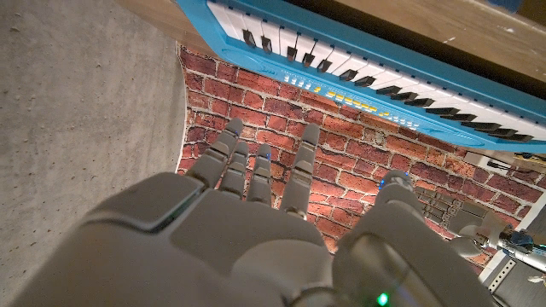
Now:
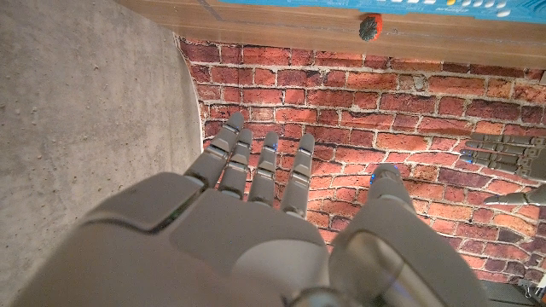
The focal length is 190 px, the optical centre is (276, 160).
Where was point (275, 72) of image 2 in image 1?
[264, 98]
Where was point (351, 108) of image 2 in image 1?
[322, 145]
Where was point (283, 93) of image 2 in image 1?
[267, 118]
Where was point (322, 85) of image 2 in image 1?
[303, 120]
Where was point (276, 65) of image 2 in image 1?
[266, 93]
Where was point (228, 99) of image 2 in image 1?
[215, 110]
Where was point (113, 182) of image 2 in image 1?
[87, 171]
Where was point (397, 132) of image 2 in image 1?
[357, 174]
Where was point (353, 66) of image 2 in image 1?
[330, 110]
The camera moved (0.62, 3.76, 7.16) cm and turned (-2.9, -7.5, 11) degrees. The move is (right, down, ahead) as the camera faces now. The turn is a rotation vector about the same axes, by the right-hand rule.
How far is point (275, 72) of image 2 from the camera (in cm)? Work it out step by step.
In image 1: (264, 98)
Lens distortion: small, but non-square pixels can throw off triangulation
Estimated depth ≈ 77.2 cm
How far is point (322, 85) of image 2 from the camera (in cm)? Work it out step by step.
In image 1: (303, 120)
Lens distortion: small, but non-square pixels can throw off triangulation
Estimated depth ≈ 78.5 cm
